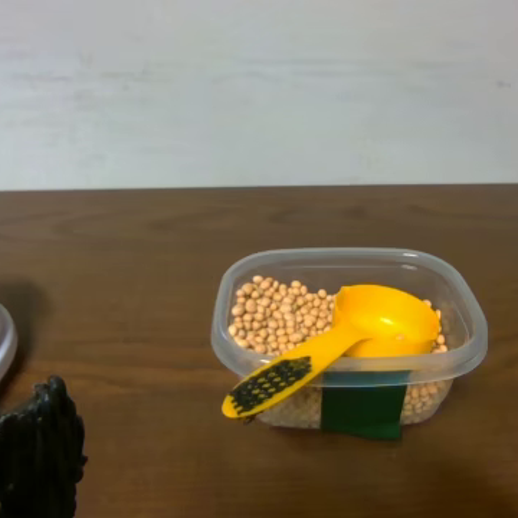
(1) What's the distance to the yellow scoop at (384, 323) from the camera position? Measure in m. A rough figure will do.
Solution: 0.27 meters.
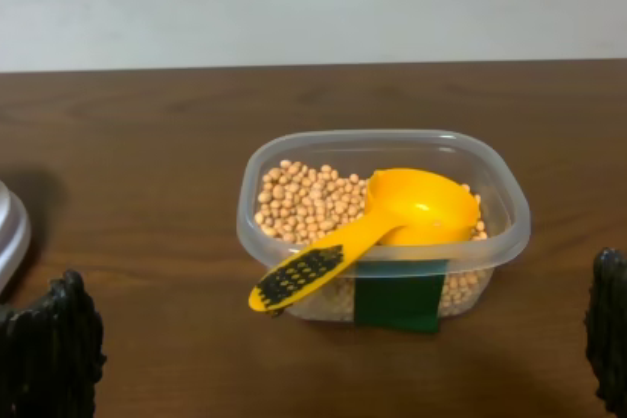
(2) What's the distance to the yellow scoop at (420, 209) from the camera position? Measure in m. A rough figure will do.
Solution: 0.27 meters.
